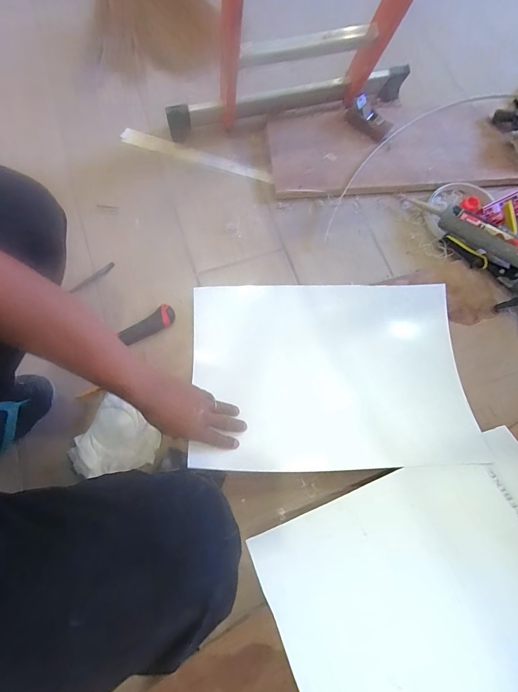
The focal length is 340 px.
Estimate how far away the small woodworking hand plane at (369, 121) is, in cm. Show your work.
Endpoints: (351, 103), (384, 139)
Real size ≈ 11.3 cm
Size in the image = √((384 - 351)² + (139 - 103)²) = 49 px
Depth = focal length · real size / size in the image = 340 · 11.3 / 49 = 78.4 cm
